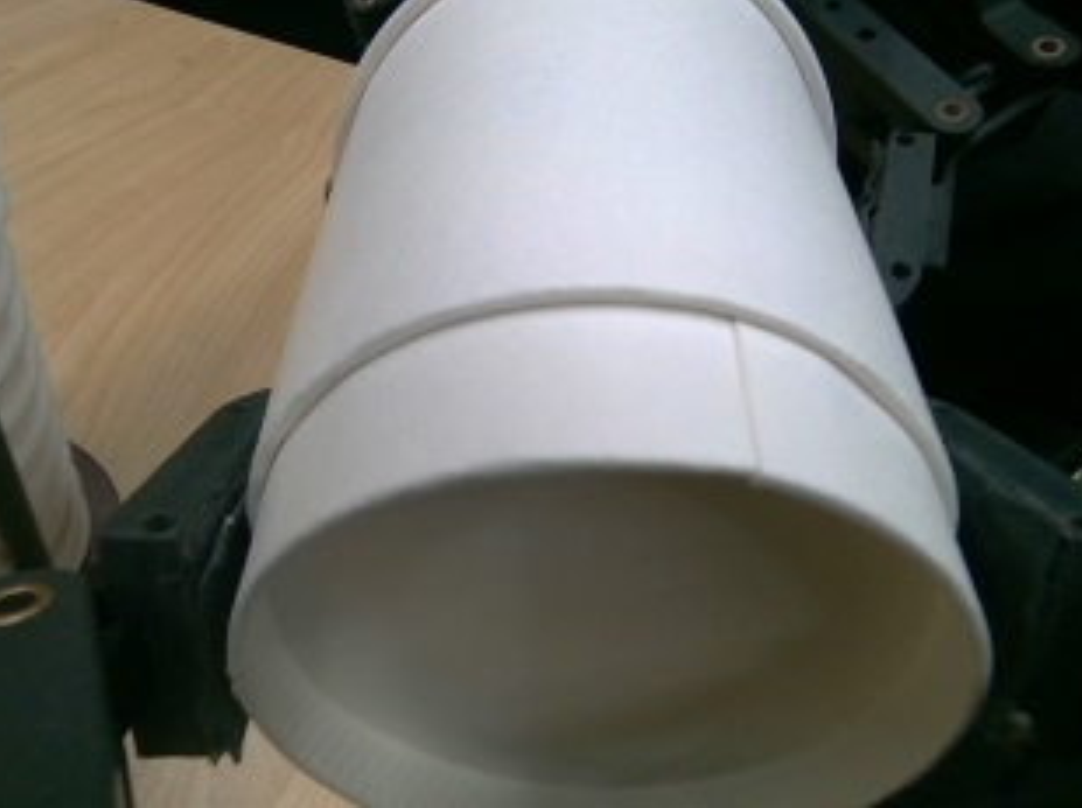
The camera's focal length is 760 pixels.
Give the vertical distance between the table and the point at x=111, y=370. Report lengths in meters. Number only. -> 0.000
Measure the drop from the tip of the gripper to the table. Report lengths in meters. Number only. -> 0.124
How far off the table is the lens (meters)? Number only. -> 0.204
